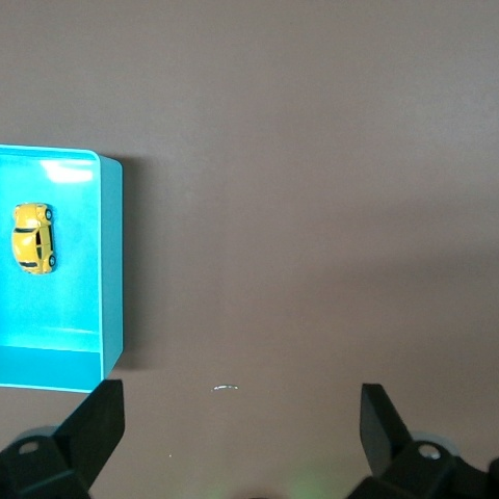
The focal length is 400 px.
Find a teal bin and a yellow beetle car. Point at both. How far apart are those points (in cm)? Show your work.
Teal bin: at (11, 326), depth ≈ 63.2 cm
Yellow beetle car: at (32, 248), depth ≈ 57.3 cm
Gap across the image ≈ 14.0 cm
Depth gap = 63.2 - 57.3 = 5.9 cm
Distance = √(gap across the image² + depth gap²) = √(14.0² + 5.9²) = 15.2 cm
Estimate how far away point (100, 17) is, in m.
0.538
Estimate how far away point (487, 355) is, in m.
0.638
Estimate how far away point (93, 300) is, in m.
0.623
